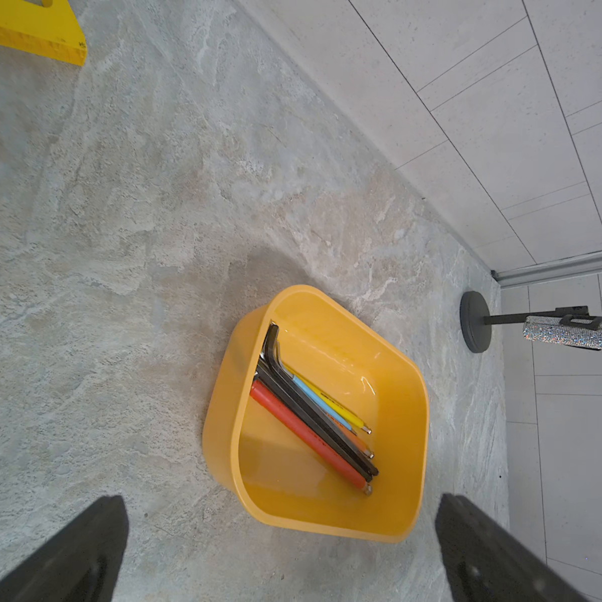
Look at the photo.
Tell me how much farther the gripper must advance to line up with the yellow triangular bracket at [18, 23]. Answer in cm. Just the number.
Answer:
18.9
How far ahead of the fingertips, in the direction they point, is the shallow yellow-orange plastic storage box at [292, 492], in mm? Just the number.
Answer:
143
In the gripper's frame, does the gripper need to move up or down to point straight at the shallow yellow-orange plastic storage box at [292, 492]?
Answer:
down
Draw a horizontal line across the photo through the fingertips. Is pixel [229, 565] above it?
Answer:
no
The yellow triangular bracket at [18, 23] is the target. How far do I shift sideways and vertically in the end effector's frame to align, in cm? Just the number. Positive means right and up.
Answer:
[-15.7, 14.4]
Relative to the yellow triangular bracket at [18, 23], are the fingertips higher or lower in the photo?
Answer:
lower
